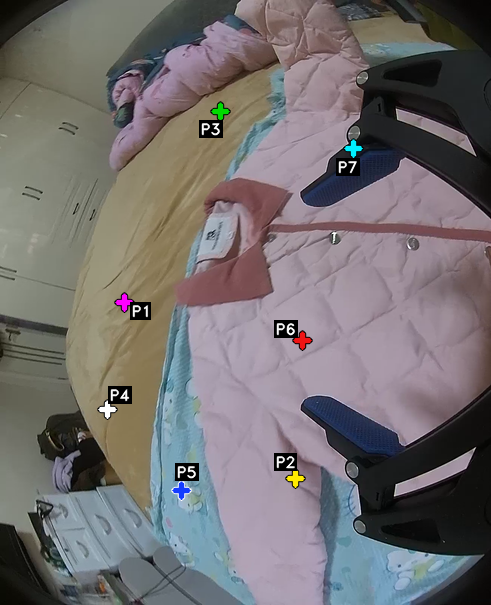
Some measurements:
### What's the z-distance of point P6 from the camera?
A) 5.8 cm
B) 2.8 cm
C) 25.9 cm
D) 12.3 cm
C

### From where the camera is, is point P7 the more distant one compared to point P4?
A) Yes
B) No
B

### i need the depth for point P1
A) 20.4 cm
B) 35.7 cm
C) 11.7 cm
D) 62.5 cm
D

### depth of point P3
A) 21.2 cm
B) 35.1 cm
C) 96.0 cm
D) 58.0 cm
D

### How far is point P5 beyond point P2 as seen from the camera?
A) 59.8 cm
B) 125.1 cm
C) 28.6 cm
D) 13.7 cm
D

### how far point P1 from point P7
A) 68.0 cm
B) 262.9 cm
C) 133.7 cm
A

